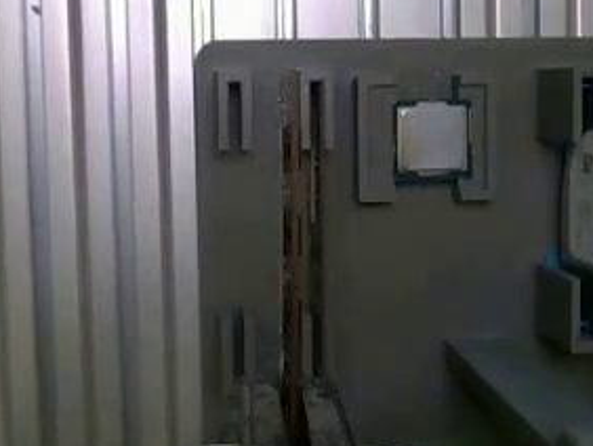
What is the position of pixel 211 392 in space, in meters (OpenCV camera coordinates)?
(-0.041, 0.079, 0.400)

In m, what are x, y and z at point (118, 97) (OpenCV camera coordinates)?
(-0.083, -0.058, 0.380)

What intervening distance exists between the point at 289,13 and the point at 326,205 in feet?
0.30

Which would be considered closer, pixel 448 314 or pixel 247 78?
pixel 247 78

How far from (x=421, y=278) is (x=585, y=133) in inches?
3.88

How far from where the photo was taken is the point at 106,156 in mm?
382

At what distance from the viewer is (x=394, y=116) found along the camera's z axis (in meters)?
0.38

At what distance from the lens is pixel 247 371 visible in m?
0.39

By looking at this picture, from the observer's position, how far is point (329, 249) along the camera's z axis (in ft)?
1.29

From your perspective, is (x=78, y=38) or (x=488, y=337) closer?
(x=78, y=38)

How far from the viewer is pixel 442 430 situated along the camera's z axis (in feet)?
1.36

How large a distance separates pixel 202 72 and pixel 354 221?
0.324 ft

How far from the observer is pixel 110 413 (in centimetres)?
40.0

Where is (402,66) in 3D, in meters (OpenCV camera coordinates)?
(0.049, -0.073, 0.384)

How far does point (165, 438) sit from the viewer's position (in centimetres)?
40.5

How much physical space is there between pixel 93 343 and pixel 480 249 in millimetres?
188

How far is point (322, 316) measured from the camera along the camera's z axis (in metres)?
0.39

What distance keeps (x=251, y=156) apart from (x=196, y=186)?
29 millimetres

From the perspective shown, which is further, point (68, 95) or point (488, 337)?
point (488, 337)

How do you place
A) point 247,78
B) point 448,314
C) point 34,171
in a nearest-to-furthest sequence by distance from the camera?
point 247,78
point 34,171
point 448,314

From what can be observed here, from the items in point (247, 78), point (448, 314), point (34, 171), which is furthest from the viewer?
point (448, 314)

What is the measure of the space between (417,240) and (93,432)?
0.18m

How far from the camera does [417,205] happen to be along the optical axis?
1.297 feet
